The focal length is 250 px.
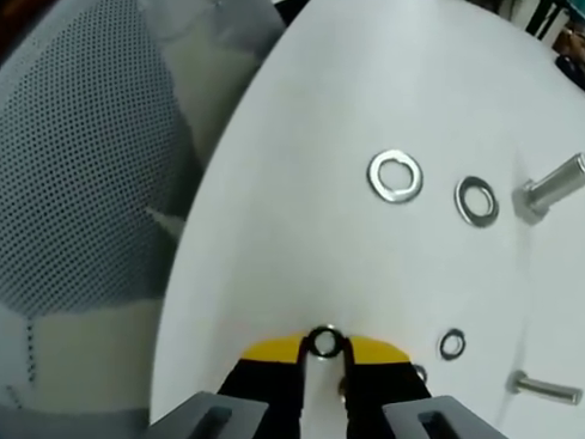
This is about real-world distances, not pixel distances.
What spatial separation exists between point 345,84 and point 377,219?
0.111m

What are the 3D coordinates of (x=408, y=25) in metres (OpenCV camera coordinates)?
(0.123, -0.221, 0.202)

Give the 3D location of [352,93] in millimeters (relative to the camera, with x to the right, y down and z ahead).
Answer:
(42, -94, 168)

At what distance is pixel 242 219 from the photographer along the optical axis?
14.6cm

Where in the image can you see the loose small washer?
[452, 346]

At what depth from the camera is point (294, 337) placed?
9.7cm

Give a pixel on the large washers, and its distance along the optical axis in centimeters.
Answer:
(396, 175), 14.3 centimeters

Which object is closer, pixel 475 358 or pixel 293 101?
pixel 475 358

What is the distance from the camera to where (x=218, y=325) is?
128 millimetres

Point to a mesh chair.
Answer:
[81, 172]

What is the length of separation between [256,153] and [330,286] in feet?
0.308

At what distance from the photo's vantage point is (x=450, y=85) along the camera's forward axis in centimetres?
16.6

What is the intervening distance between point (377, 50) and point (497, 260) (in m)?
0.199

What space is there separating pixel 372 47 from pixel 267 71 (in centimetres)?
10.0

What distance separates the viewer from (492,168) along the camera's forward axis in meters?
0.138

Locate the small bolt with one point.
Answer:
[544, 388]

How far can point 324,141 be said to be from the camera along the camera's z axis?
156 mm

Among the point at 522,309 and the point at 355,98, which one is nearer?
the point at 522,309

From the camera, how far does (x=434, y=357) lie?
0.352ft

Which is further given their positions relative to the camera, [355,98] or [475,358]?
[355,98]

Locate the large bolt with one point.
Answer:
(554,186)

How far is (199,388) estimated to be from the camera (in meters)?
0.117
